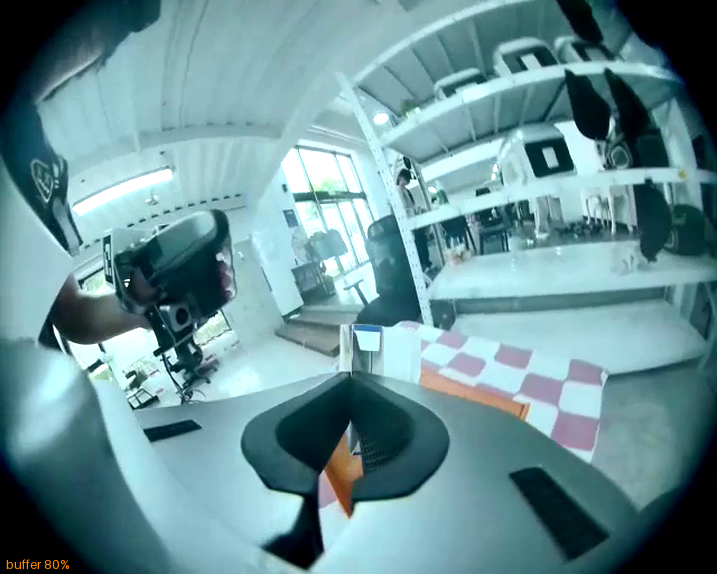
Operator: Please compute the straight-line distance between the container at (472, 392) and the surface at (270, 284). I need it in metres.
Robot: 3.23
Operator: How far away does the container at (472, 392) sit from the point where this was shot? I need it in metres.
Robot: 0.22
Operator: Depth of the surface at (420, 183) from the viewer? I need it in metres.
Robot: 1.08
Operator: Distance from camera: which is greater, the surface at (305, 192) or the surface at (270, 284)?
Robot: surface at (305, 192)
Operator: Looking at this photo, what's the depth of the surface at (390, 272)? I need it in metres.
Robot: 1.54
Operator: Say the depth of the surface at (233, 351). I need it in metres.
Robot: 2.44
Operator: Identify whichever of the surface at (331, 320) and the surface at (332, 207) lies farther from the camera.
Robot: surface at (332, 207)
